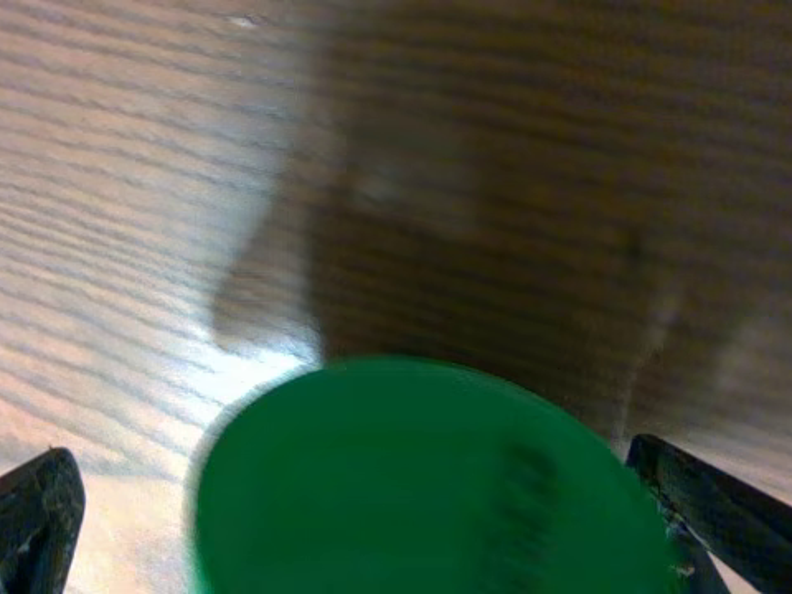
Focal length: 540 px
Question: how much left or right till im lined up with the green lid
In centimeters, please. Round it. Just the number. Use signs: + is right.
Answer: 1

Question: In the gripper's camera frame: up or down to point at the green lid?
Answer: up

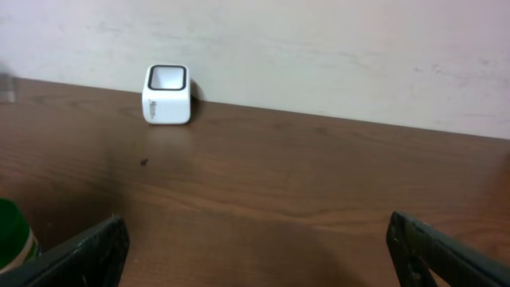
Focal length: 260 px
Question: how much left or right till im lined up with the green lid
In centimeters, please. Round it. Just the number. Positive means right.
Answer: -17

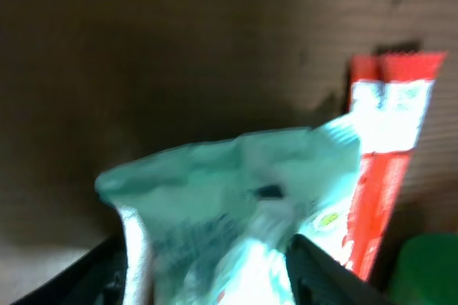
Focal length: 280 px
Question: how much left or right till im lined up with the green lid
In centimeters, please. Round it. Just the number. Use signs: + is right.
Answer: 10

